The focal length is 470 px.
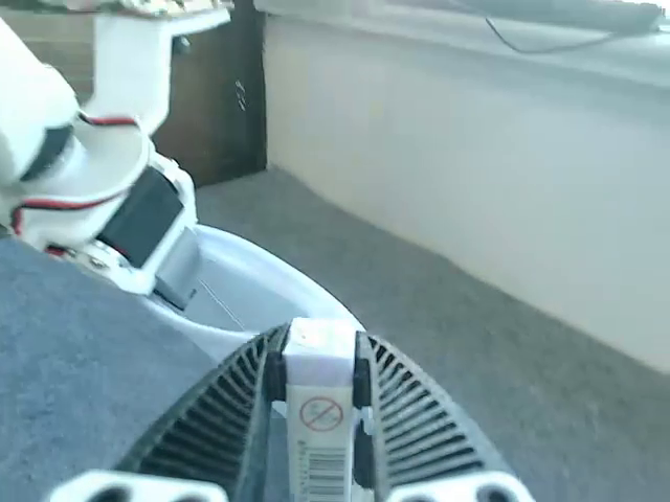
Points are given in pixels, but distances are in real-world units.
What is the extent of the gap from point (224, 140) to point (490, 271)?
461mm

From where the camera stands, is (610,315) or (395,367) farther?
(610,315)

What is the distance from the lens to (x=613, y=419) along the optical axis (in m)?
0.392

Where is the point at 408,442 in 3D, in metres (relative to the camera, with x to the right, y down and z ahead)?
(0.011, 0.035, 0.087)

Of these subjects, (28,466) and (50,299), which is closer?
(28,466)

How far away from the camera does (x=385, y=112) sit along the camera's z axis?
0.589 meters

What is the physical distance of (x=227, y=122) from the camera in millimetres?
745

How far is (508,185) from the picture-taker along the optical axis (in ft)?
1.652

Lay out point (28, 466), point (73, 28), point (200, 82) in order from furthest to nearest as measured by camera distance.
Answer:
point (200, 82) > point (73, 28) > point (28, 466)

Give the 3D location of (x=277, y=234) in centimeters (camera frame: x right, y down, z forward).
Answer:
(-9.2, -2.2, 62.2)

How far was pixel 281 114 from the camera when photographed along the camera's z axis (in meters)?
0.738

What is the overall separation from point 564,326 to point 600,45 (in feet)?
0.901

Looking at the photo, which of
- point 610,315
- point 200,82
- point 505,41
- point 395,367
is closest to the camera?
point 395,367

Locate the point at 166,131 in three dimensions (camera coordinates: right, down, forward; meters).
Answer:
(-0.264, -0.176, 0.692)

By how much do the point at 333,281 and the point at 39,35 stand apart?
0.450 m

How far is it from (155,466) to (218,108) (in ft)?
2.346

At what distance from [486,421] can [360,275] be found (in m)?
0.225

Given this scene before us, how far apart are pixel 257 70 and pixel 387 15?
0.294m

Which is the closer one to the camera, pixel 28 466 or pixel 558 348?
pixel 28 466

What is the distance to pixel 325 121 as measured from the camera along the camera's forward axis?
67.3cm

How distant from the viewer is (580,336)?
48.7cm

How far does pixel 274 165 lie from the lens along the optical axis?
31.21 inches

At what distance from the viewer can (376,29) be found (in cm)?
53.0
